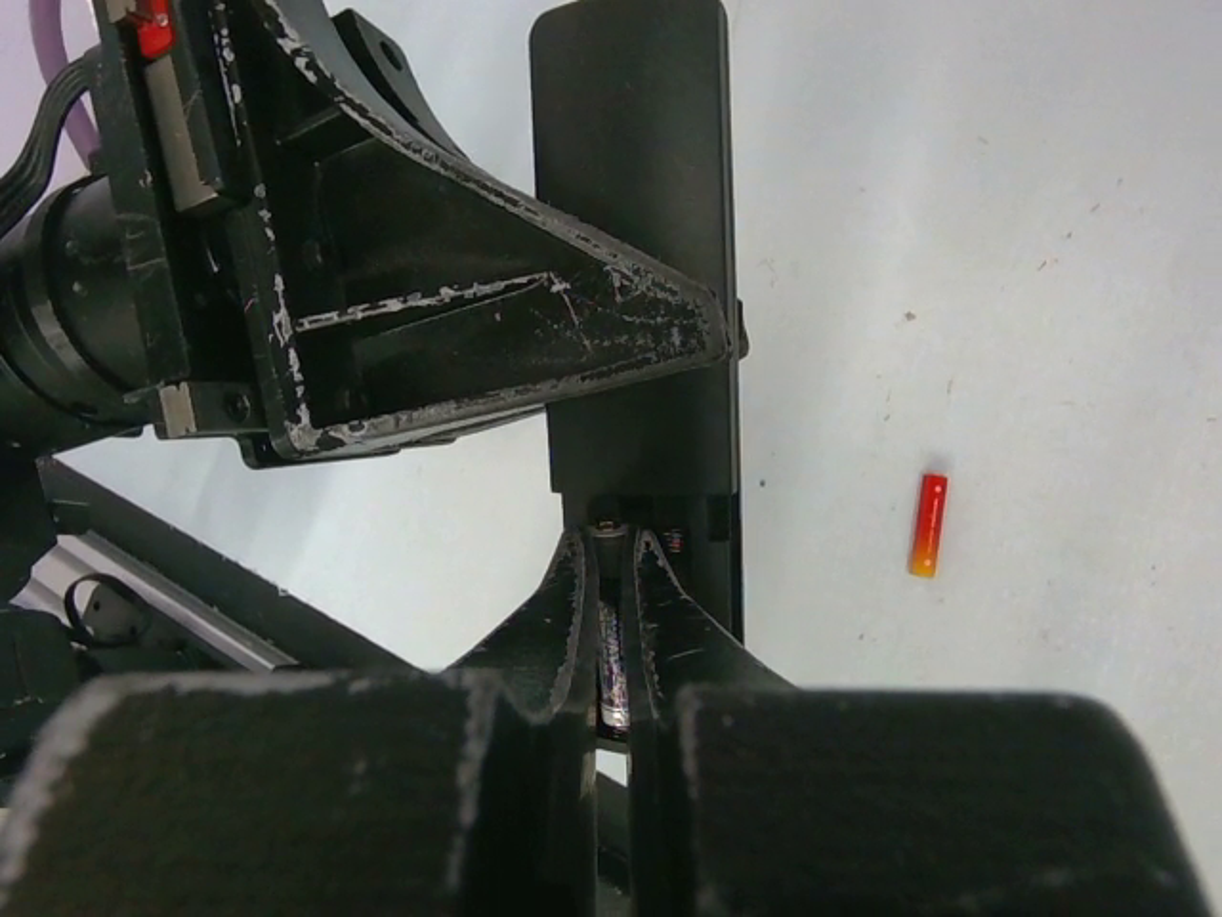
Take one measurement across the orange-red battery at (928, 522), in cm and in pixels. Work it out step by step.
Physical size ≈ 4.3 cm
Edges: (921, 575), (935, 474)
Size in the image = √((935 - 921)² + (575 - 474)²) = 102 px
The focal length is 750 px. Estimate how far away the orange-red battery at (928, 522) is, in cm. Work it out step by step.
Depth = focal length · physical size / size in the image = 750 · 4.3 / 102 = 31.6 cm
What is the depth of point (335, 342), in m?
0.15
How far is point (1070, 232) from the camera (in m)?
0.32
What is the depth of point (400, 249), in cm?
15.3
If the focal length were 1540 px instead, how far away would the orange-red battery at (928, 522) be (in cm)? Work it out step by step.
Depth = focal length · physical size / size in the image = 1540 · 4.3 / 102 = 64.9 cm
